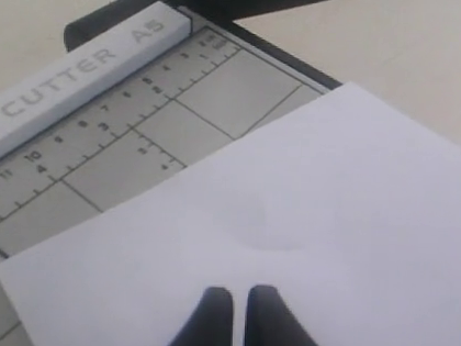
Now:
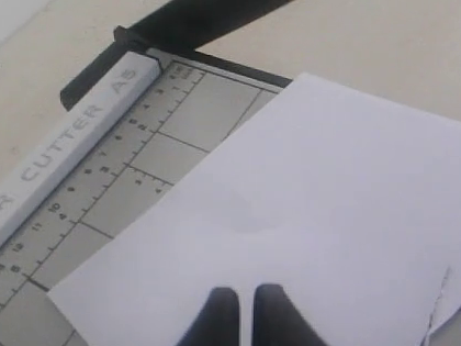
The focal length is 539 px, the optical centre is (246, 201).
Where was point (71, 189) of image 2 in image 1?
[59, 139]
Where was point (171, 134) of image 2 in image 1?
[191, 107]
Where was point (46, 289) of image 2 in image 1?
[3, 254]
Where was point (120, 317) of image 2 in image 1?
[91, 310]
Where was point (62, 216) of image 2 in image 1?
[40, 169]
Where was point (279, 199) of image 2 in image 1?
[306, 211]
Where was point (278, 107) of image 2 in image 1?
[318, 111]
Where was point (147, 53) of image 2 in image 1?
[179, 9]
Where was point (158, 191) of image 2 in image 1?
[164, 168]
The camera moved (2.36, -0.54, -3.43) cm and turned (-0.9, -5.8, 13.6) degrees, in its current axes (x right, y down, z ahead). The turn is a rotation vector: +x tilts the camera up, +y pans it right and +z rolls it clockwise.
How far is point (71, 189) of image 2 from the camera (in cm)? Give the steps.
Match in image 1: (59, 139)
Lens distortion: small
With the camera's turn undone = (59, 139) rotated by (0.9, 5.8, -13.6) degrees = (108, 171)
Parallax in x = 108 - 71 = 37 px
Pixels from centre = 108 - 246 = -138 px
Depth = (focal length * move right - pixels from centre * move ahead) / parallax = (539 * 2.36 - (-138) * (-3.43)) / 37 = (1272.04 - 473.34) / 37 = 798.7 / 37 = 21.6 cm
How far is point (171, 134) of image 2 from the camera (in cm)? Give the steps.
Match in image 1: (191, 107)
Lens distortion: small
With the camera's turn undone = (191, 107) rotated by (0.9, 5.8, -13.6) degrees = (224, 108)
Parallax in x = 224 - 171 = 53 px
Pixels from centre = 224 - 246 = -22 px
Depth = (focal length * move right - pixels from centre * move ahead) / parallax = (539 * 2.36 - (-22) * (-3.43)) / 53 = (1272.04 - 75.46) / 53 = 1196.58 / 53 = 22.6 cm
